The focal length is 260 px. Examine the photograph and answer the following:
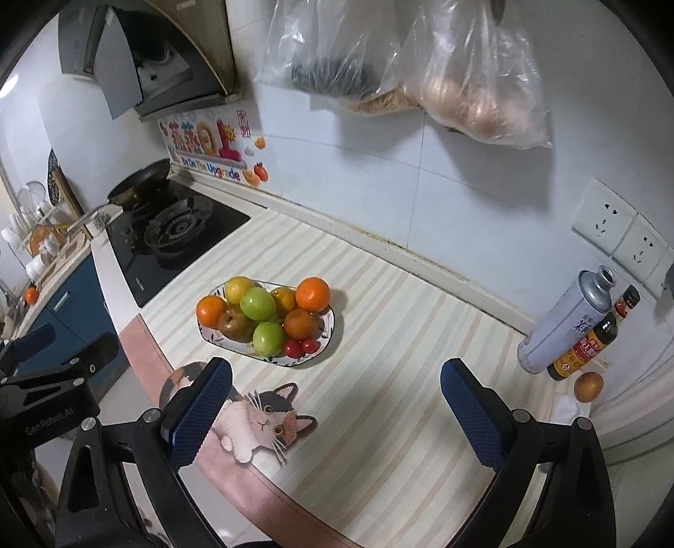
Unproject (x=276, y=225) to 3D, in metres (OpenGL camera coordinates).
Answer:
(-0.160, 0.167, -0.680)

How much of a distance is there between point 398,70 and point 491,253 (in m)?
0.331

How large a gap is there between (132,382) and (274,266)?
4.552 feet

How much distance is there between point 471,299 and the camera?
480 millimetres

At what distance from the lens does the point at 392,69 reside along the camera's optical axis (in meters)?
0.238

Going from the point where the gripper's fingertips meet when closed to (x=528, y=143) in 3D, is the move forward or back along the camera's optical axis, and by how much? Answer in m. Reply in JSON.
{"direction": "forward", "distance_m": 0.053}

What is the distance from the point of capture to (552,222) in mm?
277

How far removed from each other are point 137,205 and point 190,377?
78.6cm

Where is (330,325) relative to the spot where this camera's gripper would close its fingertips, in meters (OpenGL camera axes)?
(-0.009, -0.031, -0.321)

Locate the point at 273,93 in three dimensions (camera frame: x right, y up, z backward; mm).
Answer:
(-133, 414, -435)

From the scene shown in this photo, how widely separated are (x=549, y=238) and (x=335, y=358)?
412mm

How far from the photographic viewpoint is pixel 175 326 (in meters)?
0.492

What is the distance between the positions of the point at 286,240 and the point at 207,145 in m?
0.501

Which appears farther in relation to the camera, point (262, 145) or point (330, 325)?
point (262, 145)

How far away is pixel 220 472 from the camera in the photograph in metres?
0.310

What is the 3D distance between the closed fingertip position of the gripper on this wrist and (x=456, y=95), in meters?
0.257

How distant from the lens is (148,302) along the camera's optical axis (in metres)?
0.538

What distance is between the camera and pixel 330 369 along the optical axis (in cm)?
42.5

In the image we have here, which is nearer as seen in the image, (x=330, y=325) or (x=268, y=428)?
(x=268, y=428)

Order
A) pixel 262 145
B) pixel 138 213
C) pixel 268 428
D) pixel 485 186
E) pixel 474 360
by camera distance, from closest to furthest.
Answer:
pixel 485 186 < pixel 268 428 < pixel 474 360 < pixel 262 145 < pixel 138 213

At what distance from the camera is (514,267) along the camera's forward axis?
377 millimetres

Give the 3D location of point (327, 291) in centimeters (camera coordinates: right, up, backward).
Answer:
(-1.3, -0.8, -45.1)

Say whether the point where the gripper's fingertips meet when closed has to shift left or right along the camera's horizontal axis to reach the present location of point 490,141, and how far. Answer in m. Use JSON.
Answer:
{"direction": "right", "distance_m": 0.162}

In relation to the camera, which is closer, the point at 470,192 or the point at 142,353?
the point at 470,192

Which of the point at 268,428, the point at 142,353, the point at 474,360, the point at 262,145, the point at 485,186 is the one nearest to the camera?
the point at 485,186

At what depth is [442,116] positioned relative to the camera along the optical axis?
216 mm

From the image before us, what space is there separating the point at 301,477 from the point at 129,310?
22.80 inches
